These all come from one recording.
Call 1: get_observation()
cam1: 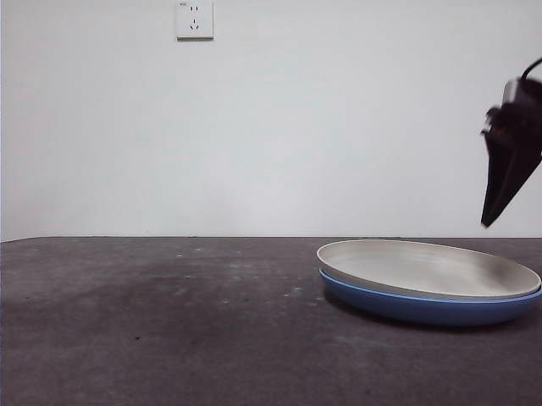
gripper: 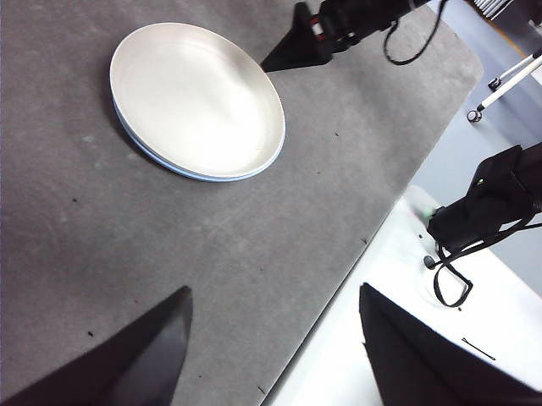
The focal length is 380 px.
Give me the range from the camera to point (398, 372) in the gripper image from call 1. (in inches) about 3.6 inches
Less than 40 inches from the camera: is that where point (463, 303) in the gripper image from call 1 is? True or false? true
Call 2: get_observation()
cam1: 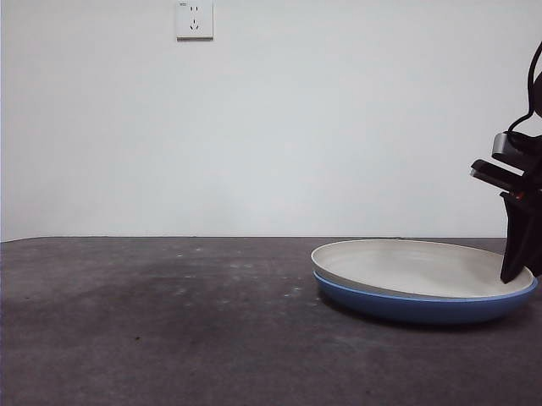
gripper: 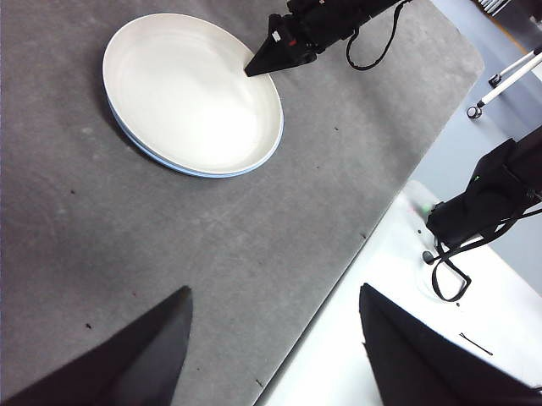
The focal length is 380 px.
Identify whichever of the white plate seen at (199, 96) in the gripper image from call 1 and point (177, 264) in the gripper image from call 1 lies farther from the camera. the white plate seen at (199, 96) in the gripper image from call 1
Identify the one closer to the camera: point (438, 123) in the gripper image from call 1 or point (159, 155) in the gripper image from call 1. point (159, 155) in the gripper image from call 1
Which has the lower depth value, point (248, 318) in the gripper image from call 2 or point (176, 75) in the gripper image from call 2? point (248, 318) in the gripper image from call 2
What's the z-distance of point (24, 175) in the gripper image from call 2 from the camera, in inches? about 13.4 inches
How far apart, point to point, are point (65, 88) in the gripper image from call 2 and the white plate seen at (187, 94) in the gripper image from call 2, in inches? about 4.9 inches
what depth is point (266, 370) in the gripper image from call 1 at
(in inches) about 14.4 inches
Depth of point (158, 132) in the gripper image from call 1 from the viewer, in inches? about 16.4 inches
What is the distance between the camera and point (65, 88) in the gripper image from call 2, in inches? about 15.5 inches
